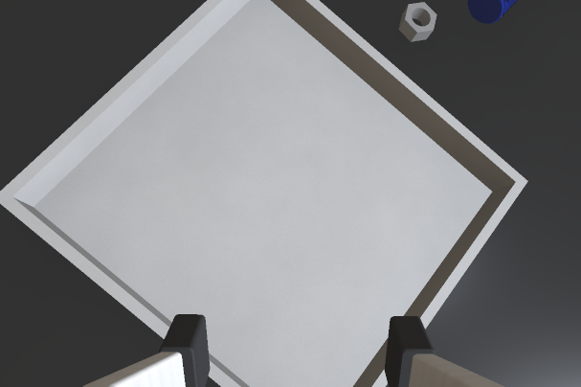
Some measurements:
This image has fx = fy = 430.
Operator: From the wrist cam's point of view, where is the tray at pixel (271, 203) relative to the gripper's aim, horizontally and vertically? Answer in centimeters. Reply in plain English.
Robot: 1.2 centimetres left and 3.0 centimetres up, roughly.
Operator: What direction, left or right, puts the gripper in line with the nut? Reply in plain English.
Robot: The nut? right.
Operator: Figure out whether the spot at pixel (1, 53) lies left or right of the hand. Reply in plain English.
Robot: left
